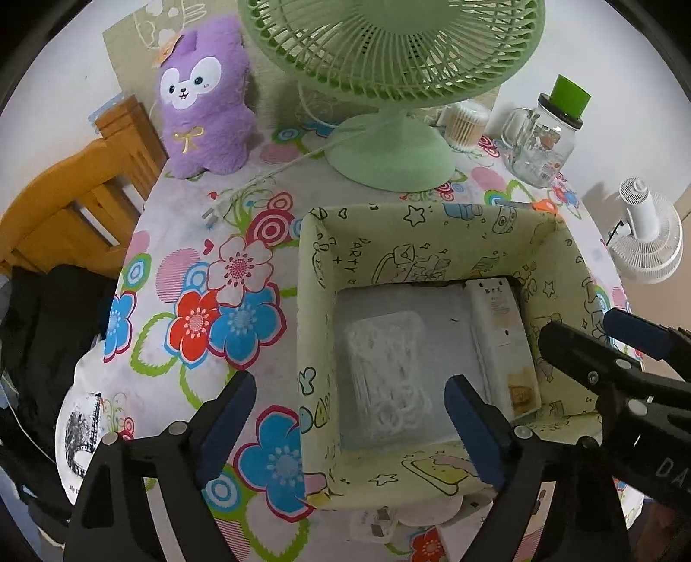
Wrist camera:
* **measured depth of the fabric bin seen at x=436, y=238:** 161 mm
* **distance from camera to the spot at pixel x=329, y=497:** 88 mm
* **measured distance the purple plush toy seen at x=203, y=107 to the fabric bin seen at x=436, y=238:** 290 mm
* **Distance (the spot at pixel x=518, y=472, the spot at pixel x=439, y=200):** 288 mm
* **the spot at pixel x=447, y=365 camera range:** 197 mm
